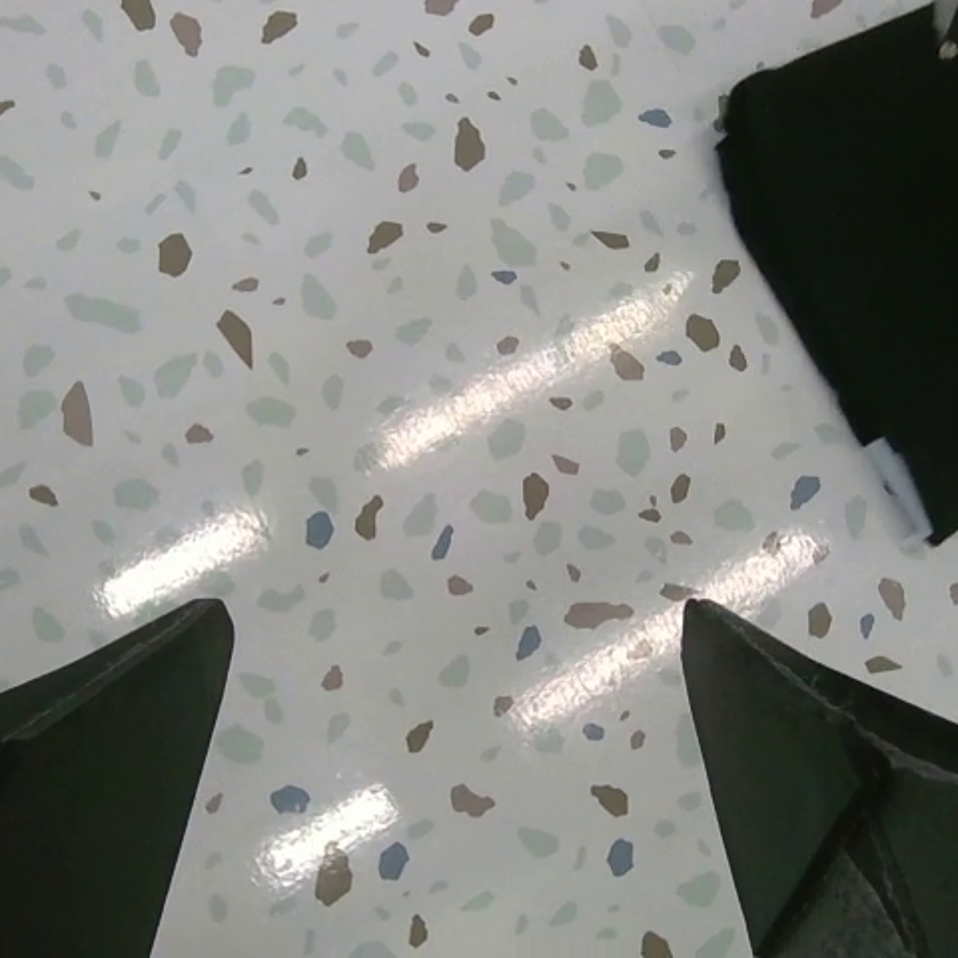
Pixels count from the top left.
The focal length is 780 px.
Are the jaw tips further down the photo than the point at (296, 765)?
No.

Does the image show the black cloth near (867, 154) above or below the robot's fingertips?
Above.

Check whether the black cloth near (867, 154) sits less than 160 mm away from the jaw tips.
No.

